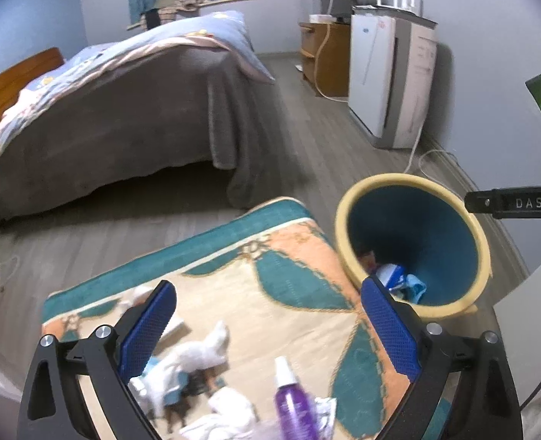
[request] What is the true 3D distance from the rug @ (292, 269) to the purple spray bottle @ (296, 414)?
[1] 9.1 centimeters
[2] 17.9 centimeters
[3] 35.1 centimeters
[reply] [2]
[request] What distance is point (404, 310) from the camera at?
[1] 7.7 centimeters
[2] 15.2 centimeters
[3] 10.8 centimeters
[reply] [1]
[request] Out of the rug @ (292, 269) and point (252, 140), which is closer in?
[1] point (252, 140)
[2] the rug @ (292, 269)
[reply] [2]
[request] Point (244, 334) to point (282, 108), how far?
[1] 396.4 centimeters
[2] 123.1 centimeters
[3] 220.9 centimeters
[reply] [2]
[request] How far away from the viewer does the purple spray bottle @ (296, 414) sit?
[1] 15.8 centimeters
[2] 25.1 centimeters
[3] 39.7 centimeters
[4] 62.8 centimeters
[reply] [1]
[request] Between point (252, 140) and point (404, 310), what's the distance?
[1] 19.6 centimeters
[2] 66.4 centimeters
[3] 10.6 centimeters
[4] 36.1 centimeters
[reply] [2]
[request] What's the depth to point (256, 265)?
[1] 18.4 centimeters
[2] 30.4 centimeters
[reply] [2]
